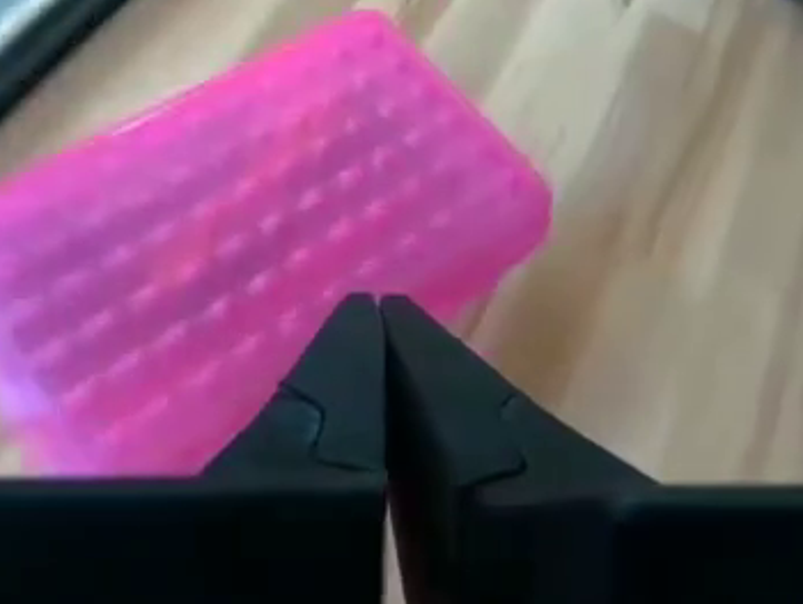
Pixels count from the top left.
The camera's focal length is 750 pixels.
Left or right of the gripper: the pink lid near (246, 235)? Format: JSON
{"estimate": "left"}
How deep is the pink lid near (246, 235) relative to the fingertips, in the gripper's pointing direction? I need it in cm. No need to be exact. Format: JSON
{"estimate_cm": 13}
